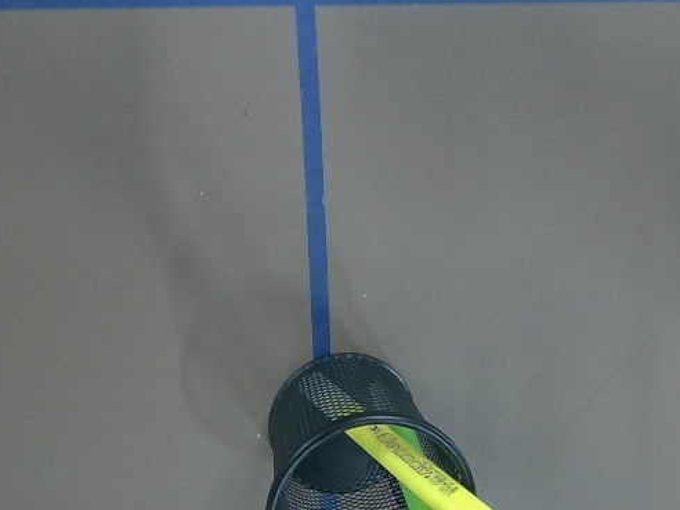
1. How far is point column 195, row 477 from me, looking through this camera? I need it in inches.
14.1
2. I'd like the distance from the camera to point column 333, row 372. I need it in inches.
13.3
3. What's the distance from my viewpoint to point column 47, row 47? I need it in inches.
12.4
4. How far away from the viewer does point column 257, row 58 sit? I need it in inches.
12.9
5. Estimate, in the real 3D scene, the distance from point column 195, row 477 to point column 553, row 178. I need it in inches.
10.2
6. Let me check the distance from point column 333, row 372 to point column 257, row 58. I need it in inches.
6.5
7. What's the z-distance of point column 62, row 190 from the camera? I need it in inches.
12.8
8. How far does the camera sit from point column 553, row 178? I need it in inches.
14.0
